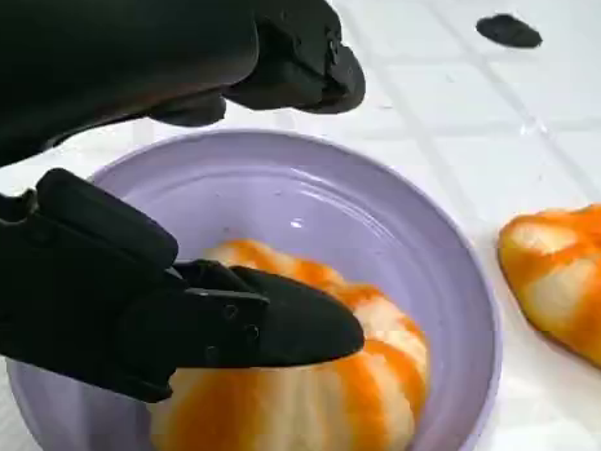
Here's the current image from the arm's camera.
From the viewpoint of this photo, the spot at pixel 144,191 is 0.25 m away.
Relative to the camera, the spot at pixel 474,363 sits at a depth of 0.20 m.
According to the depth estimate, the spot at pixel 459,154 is 0.33 m from the camera.
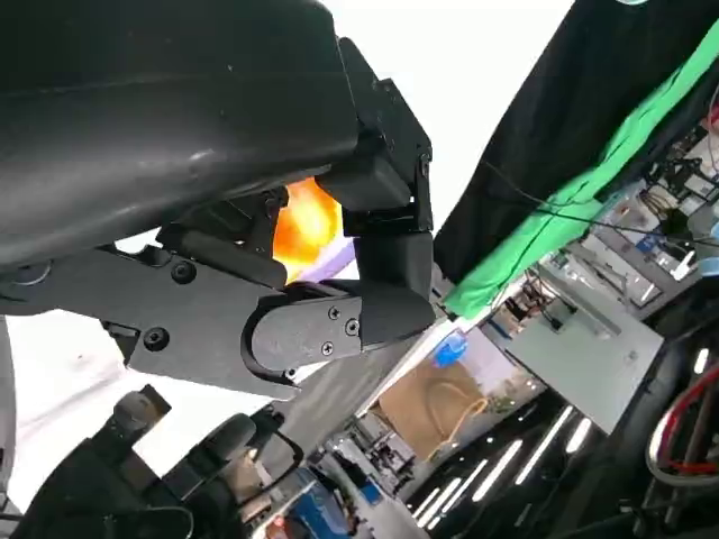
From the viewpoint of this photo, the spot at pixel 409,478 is 5.03 m away.
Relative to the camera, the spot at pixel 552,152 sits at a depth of 0.74 m.
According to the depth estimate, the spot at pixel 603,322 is 1.38 m from the camera.
